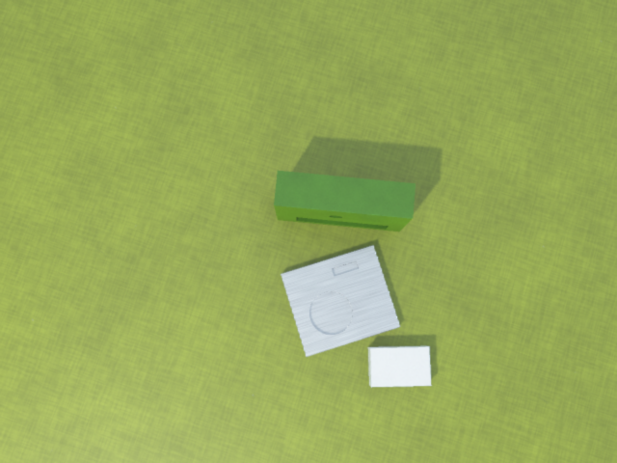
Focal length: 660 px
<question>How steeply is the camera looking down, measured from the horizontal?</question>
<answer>about 82 degrees</answer>
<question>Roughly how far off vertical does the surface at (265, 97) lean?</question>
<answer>about 90 degrees</answer>
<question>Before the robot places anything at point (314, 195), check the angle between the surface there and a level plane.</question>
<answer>about 0 degrees</answer>
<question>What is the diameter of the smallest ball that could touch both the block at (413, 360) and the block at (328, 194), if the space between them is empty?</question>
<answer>about 0.10 m</answer>
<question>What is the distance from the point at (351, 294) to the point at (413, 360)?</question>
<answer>about 0.08 m</answer>
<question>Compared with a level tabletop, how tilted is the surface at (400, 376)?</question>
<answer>about 0 degrees</answer>
